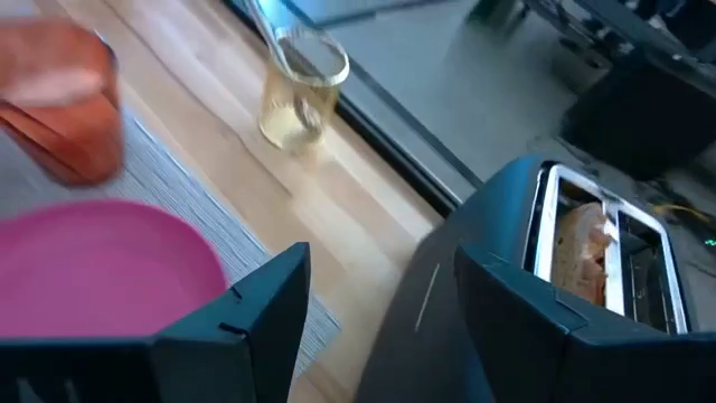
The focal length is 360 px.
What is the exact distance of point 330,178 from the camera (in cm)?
40.9

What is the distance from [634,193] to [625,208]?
229.8cm

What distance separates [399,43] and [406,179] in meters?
1.980

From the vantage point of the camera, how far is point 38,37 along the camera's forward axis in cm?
26.8

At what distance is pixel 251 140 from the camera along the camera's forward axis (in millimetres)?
403

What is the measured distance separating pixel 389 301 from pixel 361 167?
0.530 feet

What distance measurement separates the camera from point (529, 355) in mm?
70

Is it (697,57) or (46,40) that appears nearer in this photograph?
(46,40)

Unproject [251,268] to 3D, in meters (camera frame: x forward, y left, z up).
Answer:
(0.326, 0.095, -0.060)

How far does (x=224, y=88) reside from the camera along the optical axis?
43.3 centimetres

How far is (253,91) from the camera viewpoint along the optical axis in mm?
445

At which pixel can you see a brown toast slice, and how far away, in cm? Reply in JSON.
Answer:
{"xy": [582, 249], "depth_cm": 20.7}

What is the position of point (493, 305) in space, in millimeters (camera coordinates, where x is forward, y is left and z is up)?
(82, -31, -23)

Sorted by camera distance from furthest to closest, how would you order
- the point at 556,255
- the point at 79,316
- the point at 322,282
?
the point at 322,282, the point at 79,316, the point at 556,255

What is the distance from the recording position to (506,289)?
76mm

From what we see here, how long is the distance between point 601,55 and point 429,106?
5.704ft

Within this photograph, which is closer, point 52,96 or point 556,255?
point 556,255

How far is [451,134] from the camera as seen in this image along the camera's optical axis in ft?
6.075
